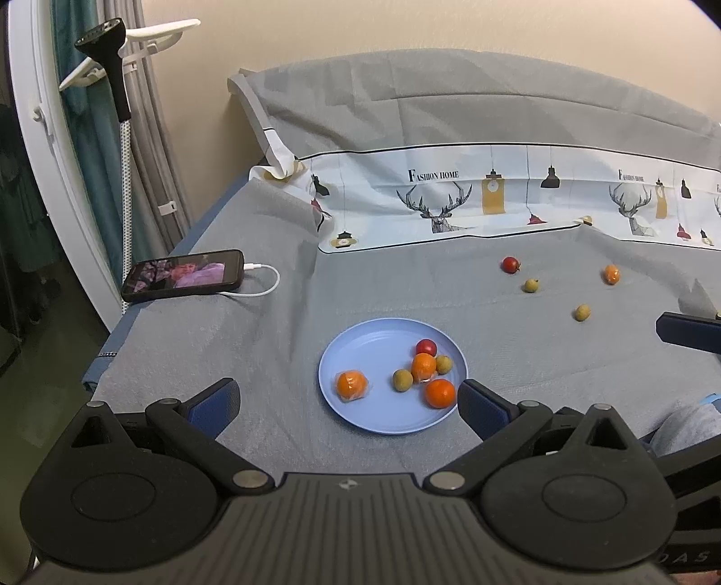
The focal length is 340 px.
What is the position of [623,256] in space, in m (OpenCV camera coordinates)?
(0.618, -0.101, 0.571)

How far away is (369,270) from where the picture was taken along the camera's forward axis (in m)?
0.647

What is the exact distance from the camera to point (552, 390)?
391mm

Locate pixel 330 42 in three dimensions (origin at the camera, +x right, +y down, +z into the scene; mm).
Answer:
(-57, -696, 706)

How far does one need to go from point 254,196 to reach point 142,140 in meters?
0.447

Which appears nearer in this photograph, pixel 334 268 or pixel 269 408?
pixel 269 408

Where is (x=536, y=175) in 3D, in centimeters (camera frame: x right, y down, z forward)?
(46.1, -31.3, 70.3)

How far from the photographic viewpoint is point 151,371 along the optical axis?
0.887 ft

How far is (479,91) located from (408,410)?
70.1 centimetres

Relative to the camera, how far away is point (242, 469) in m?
0.063

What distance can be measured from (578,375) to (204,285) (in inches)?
20.43

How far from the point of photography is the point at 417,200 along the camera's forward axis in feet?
2.519

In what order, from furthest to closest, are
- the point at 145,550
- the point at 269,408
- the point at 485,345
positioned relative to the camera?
the point at 485,345 → the point at 269,408 → the point at 145,550

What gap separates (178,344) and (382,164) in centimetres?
60.3

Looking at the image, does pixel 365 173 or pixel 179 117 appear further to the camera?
pixel 179 117

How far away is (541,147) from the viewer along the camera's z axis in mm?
662

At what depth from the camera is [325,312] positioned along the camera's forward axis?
0.555m

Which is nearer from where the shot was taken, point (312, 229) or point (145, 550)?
point (145, 550)

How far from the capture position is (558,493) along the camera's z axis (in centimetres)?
4.8

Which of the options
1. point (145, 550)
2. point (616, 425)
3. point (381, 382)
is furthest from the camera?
point (381, 382)

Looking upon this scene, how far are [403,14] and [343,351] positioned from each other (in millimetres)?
870

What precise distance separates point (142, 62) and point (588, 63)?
53.33 inches

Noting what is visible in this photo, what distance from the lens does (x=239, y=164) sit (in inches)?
36.95
